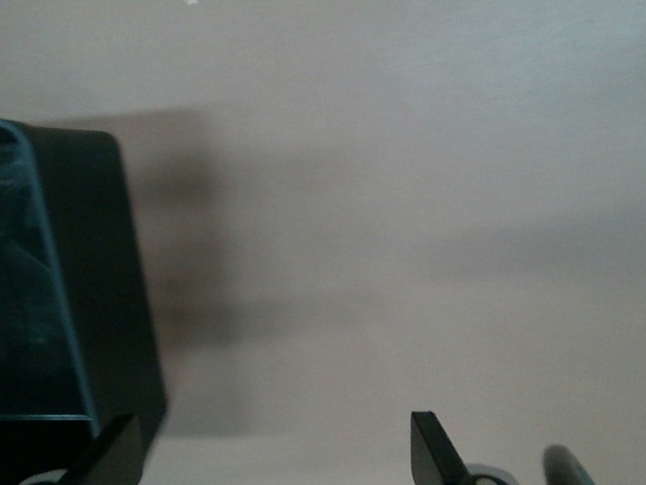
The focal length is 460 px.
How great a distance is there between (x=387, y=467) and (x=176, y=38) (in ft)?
1.126

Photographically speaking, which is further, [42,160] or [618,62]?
[618,62]

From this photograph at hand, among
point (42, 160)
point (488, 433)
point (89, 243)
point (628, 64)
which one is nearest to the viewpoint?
point (42, 160)

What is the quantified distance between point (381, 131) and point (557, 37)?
11.2 centimetres

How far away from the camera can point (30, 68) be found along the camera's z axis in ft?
0.973

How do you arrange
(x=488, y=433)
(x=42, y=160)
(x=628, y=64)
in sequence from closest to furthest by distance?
(x=42, y=160) → (x=628, y=64) → (x=488, y=433)

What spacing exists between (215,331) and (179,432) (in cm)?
9.9

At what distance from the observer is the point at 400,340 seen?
1.074 ft

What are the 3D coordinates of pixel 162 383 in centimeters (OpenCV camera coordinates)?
(-12.1, 10.7, 33.9)

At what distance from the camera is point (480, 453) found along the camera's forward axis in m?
0.345

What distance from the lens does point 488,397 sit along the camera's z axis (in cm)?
33.4

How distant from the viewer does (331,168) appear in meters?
0.299

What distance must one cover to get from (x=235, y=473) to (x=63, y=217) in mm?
261

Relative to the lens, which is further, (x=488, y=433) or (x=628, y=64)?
(x=488, y=433)

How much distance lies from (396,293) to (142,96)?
0.214 m

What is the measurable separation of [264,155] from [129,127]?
0.093 m

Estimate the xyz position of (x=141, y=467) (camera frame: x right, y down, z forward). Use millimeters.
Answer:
(-60, 74, 147)

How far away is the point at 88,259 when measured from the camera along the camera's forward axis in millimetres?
236

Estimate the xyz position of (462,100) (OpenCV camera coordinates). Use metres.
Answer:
(0.085, -0.086, 0.283)

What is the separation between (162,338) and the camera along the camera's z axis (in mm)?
338

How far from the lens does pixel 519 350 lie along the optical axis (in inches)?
12.70

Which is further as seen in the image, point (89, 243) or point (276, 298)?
point (276, 298)

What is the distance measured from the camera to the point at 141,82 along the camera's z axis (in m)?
0.294
